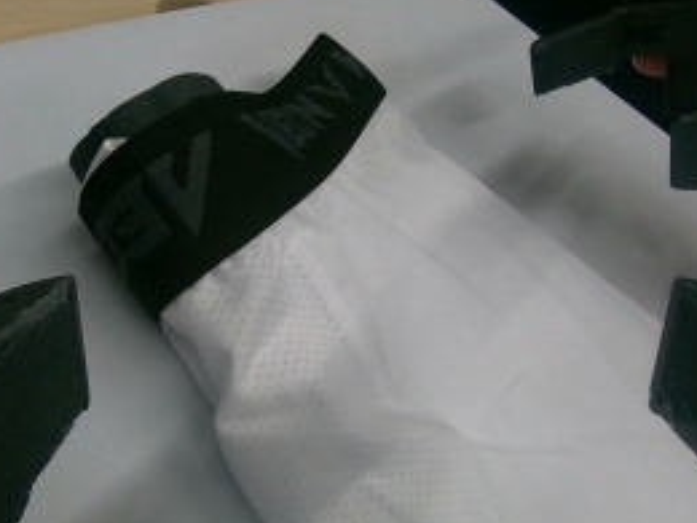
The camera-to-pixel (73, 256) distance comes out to 160 mm.
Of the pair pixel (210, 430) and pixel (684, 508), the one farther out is pixel (684, 508).
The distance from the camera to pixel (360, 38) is 317 mm.
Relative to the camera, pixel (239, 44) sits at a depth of 265 mm.
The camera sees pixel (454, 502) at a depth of 161 mm.
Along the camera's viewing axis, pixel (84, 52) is 217 mm out.
